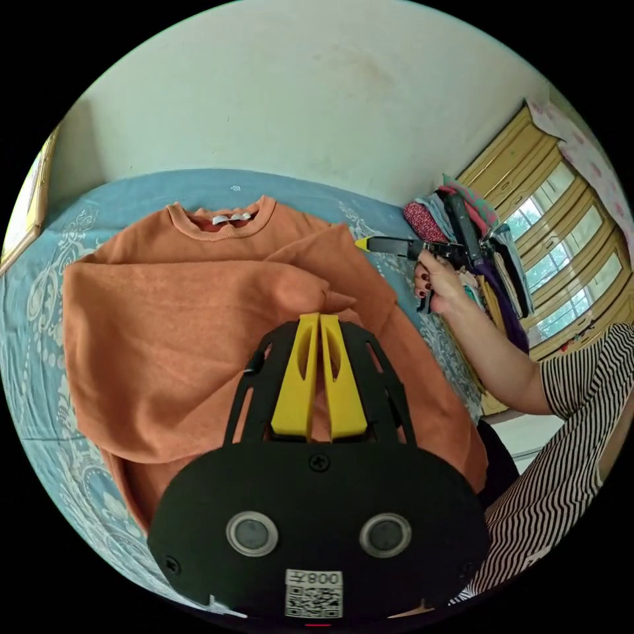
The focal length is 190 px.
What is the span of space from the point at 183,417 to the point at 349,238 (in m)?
0.462

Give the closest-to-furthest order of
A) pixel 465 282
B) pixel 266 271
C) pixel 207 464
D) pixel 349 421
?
1. pixel 207 464
2. pixel 349 421
3. pixel 266 271
4. pixel 465 282

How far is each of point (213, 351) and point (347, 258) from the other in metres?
0.326

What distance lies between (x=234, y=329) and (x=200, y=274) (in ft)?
0.310

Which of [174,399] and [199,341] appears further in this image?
[199,341]

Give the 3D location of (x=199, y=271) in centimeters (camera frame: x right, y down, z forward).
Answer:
(-16.2, -6.8, 21.5)

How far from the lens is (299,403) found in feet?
0.229

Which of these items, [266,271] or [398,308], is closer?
[266,271]

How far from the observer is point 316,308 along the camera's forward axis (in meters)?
0.241

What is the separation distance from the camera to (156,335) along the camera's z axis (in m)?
0.176

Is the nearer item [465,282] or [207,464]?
[207,464]

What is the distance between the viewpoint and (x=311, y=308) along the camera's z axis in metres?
0.239

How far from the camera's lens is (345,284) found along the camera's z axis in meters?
0.350

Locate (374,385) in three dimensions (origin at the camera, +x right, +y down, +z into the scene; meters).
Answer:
(0.024, 0.027, 0.076)

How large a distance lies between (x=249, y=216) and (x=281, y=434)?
1.281ft

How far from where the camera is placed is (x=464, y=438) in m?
0.296

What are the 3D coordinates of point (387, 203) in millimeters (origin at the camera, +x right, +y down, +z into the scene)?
(422, -733, 959)

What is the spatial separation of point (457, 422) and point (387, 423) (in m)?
0.429

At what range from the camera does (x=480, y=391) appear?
0.461m

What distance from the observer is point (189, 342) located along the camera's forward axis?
0.194 m

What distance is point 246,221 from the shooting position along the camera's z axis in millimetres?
323

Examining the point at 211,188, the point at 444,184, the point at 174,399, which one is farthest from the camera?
the point at 444,184

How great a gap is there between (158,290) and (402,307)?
49.6 cm
